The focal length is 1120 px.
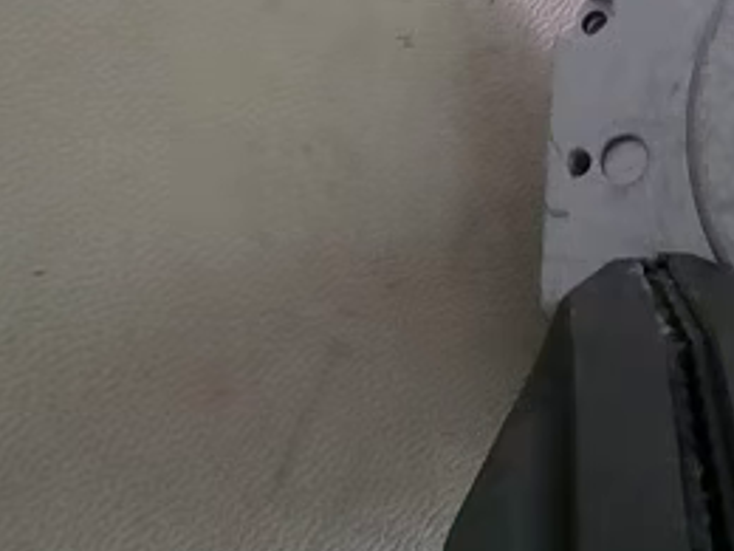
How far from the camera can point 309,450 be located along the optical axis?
124mm

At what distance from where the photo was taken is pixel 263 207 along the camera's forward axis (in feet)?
0.431

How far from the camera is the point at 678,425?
2.74 inches

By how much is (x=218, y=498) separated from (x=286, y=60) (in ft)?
0.175

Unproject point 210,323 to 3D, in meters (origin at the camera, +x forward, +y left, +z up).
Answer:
(0.126, 0.017, -0.005)

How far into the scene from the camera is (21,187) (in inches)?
4.98

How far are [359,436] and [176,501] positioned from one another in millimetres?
20

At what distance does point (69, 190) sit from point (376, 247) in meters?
0.035

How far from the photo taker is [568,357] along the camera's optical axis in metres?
0.076

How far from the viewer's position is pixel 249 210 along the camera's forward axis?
0.429 feet

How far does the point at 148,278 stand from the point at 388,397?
0.097ft

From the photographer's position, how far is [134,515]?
0.118 meters

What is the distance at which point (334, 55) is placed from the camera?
5.54 inches

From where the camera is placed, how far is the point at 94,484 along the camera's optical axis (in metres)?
0.118

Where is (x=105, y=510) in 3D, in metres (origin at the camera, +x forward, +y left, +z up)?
(0.118, 0.026, -0.023)

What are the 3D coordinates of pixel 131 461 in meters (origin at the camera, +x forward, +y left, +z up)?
(0.119, 0.024, -0.019)

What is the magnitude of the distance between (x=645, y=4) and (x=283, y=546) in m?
0.068
